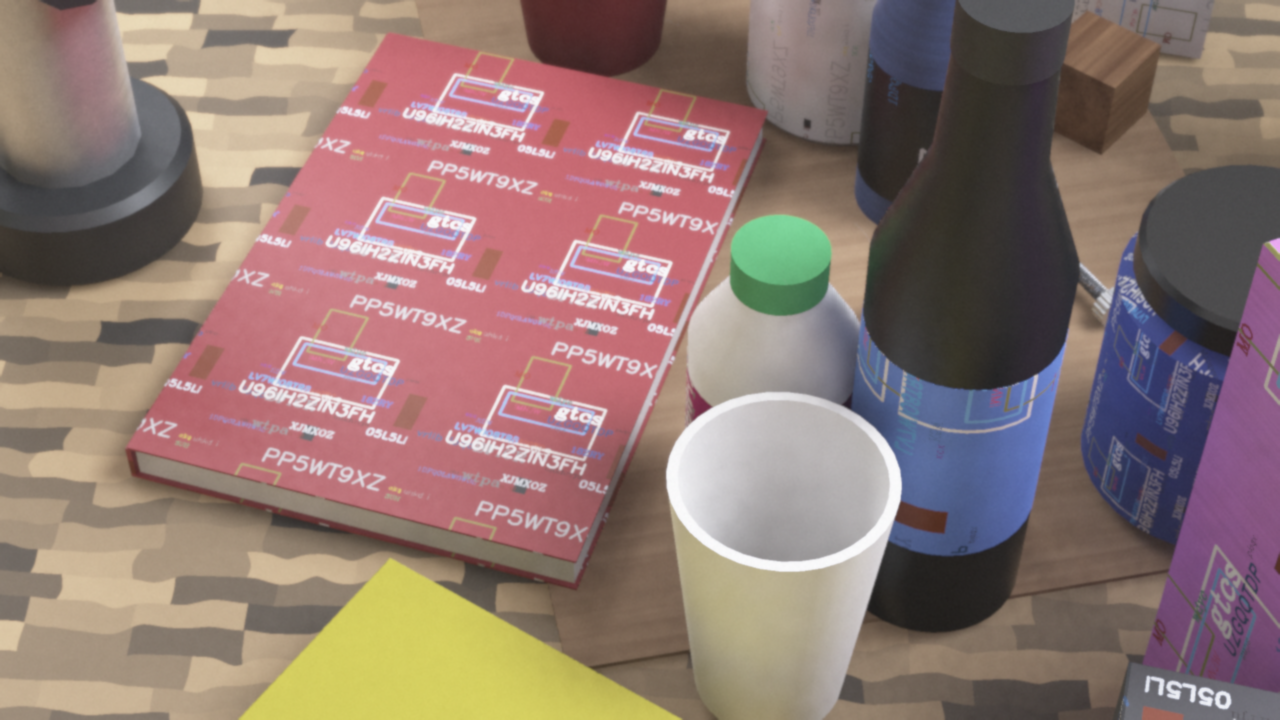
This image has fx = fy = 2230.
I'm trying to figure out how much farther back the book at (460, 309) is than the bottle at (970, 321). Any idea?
Approximately 17.9 cm
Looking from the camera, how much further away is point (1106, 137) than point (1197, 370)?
Approximately 19.1 cm
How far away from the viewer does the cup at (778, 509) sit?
Approximately 68.4 cm
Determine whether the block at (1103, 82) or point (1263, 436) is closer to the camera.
Point (1263, 436)
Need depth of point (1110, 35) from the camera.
Approximately 87.1 cm
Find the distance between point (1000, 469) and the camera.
Approximately 66.0 cm
